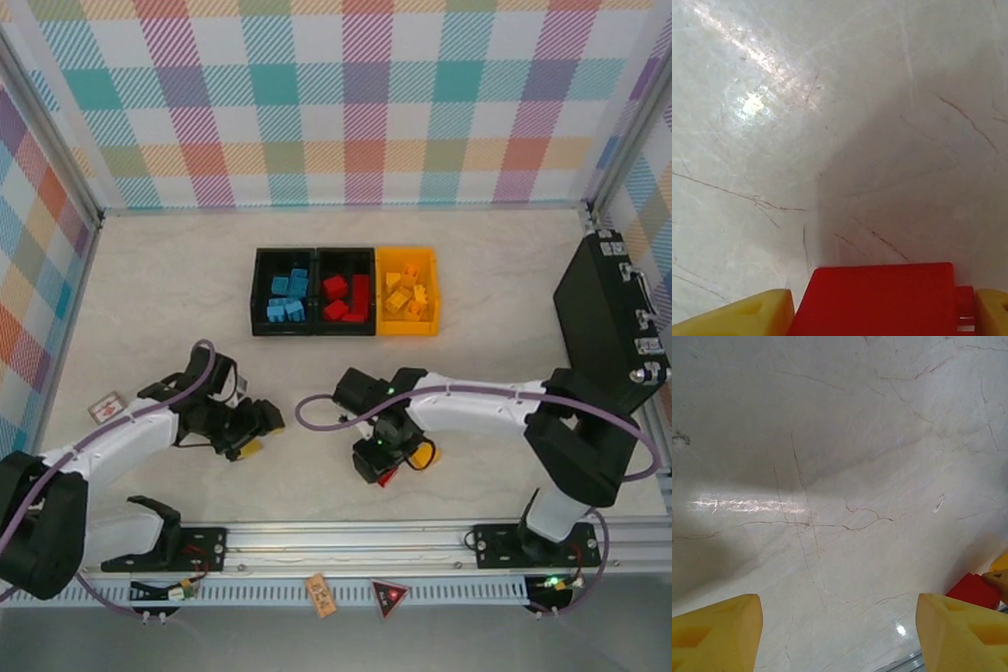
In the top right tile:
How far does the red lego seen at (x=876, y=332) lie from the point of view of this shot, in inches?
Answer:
3.2
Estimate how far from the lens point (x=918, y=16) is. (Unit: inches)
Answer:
2.9
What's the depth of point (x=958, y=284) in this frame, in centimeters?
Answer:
10.0
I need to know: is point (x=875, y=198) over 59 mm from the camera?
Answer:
Yes.
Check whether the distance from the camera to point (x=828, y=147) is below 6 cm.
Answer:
No.
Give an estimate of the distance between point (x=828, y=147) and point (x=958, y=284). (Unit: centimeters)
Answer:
5.1
